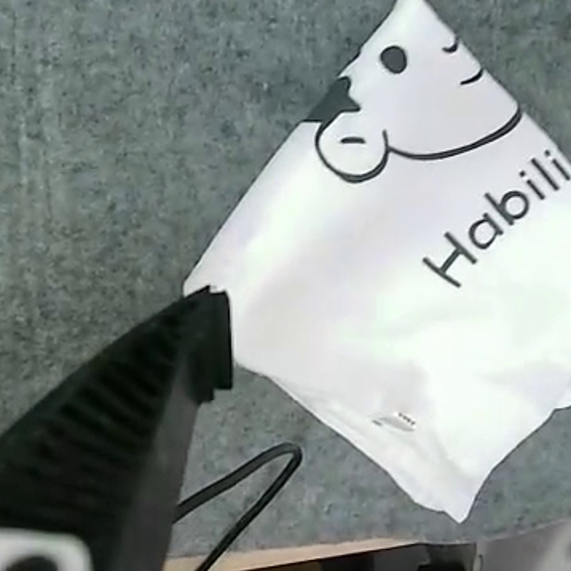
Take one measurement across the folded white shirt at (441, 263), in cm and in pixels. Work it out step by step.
True span: about 14.3 cm
Edge pixels: (318, 419), (544, 133)
Apparent span = sqrt((544 - 318)^2 + (419 - 133)^2) = 365 px
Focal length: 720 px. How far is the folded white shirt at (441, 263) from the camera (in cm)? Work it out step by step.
Depth = focal length * true span / apparent span = 720 * 14.3 / 365 = 28.2 cm
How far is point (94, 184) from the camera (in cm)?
26.5
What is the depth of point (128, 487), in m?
0.09
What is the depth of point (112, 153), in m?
0.26
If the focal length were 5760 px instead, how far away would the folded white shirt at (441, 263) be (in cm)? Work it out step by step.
Depth = focal length * true span / apparent span = 5760 * 14.3 / 365 = 225.7 cm
